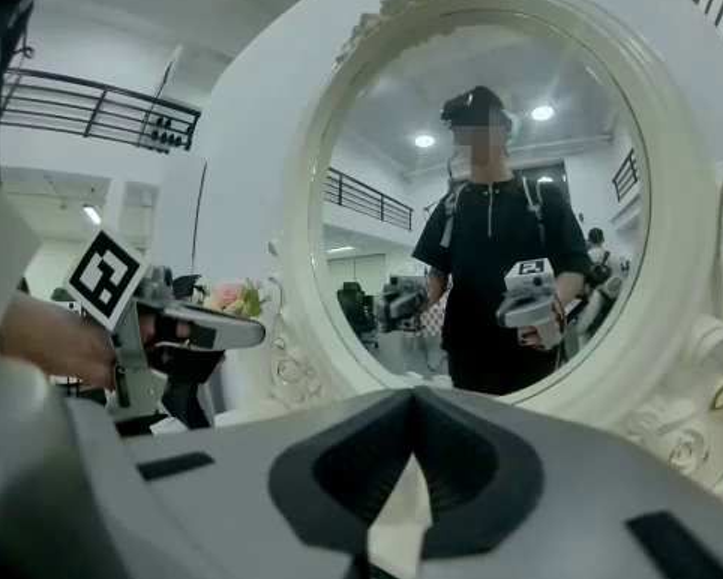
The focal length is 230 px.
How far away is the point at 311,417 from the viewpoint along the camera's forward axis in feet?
0.262

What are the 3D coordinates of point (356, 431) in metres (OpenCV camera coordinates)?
(-0.003, 0.047, 0.071)

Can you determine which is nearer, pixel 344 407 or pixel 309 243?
pixel 344 407

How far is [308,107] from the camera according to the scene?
35.5 cm

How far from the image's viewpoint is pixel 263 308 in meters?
0.458

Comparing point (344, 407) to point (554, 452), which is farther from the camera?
point (344, 407)

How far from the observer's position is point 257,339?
0.231m

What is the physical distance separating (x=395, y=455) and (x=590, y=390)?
0.163m

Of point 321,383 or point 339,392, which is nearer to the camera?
point 339,392

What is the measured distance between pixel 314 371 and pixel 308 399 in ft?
0.195

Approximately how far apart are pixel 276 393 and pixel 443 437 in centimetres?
45.6

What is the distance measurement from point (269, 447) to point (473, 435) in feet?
0.209

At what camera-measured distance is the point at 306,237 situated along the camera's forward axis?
38.4 centimetres

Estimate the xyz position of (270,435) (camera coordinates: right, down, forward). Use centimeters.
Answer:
(-3.0, 4.6, 6.6)

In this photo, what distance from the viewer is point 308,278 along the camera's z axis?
1.208 feet

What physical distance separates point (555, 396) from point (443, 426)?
0.497ft

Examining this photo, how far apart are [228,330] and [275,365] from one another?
0.840ft

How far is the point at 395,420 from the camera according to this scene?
0.090 metres

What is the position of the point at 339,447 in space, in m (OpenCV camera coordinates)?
(-0.008, 0.049, 0.064)

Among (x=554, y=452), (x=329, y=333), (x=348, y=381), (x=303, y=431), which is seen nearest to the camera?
(x=554, y=452)

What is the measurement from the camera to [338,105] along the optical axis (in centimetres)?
34.7

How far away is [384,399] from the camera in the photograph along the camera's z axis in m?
0.097

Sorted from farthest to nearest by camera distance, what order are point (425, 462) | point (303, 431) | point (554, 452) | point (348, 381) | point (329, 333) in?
point (329, 333) > point (348, 381) > point (425, 462) > point (303, 431) > point (554, 452)
